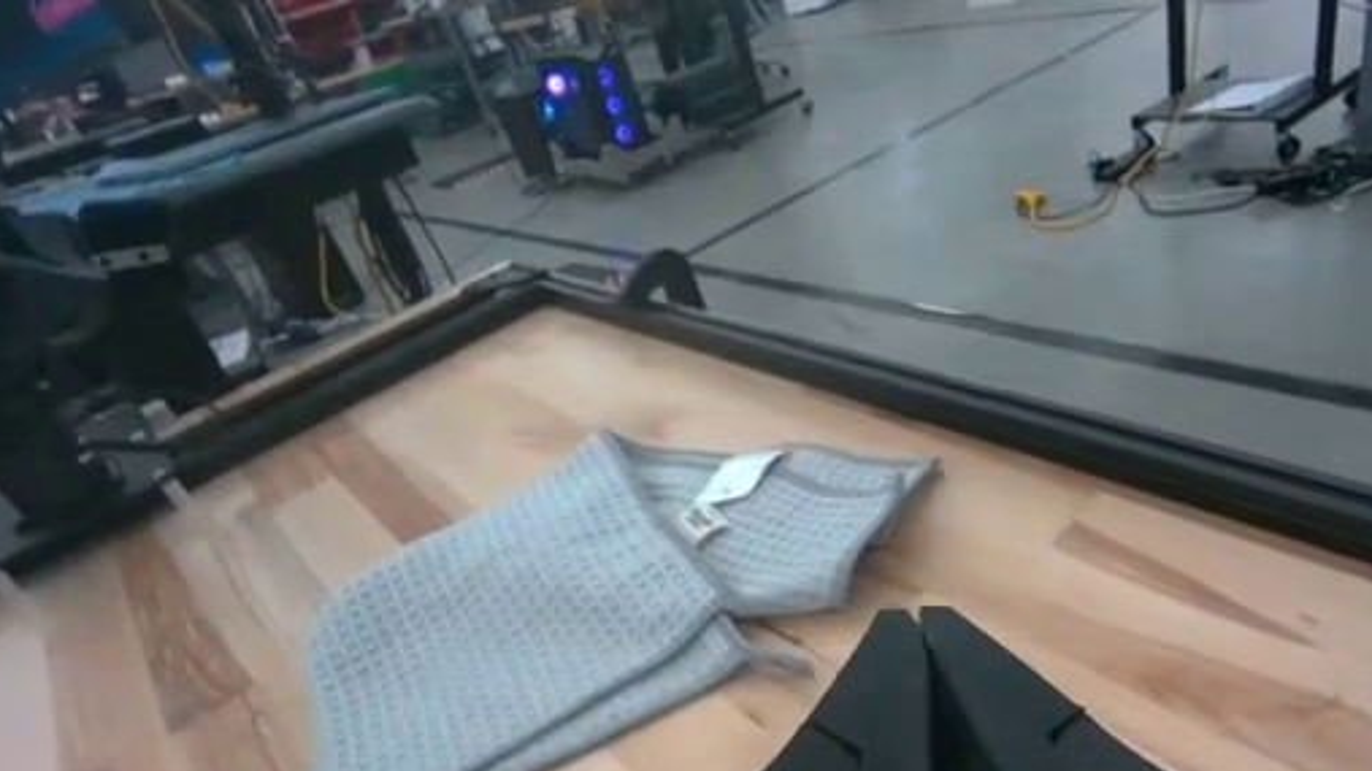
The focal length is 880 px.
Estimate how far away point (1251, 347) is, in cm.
202.1
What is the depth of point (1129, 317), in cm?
228.3
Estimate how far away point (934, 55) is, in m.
5.188
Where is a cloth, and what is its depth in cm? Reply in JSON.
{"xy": [534, 631], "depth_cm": 38.5}
